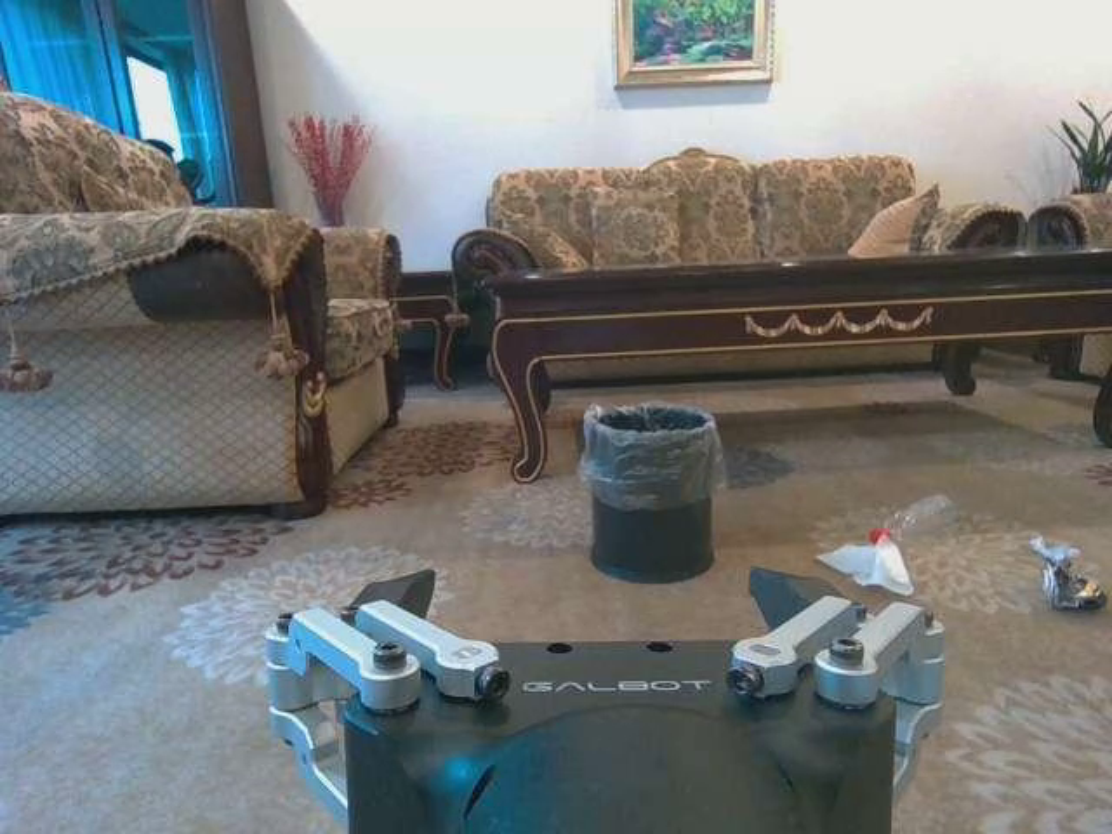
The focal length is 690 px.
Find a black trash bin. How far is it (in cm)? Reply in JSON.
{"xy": [650, 464], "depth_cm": 112.6}
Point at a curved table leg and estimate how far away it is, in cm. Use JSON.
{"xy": [959, 355], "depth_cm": 235.2}
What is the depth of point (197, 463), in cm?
148.3
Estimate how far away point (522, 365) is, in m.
1.670
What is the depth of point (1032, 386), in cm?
251.9
